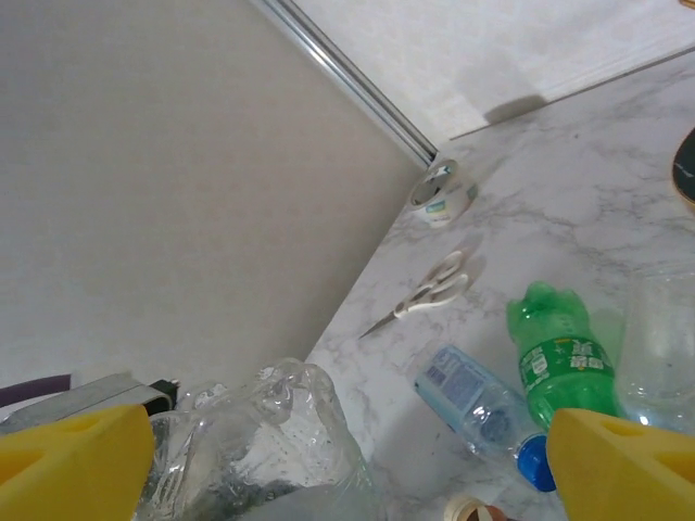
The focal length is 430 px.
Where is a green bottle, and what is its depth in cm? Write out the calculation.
Location: (566, 369)
Opposite edges: (519, 363), (597, 343)
Size in the image = sqrt((597 - 519)^2 + (363 - 343)^2) = 81 px
True size: about 5.4 cm
Distance = focal length * true size / size in the image = 430 * 5.4 / 81 = 28.7 cm
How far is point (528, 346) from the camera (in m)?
0.315
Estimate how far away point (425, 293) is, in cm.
56.1
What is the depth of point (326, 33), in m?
0.782
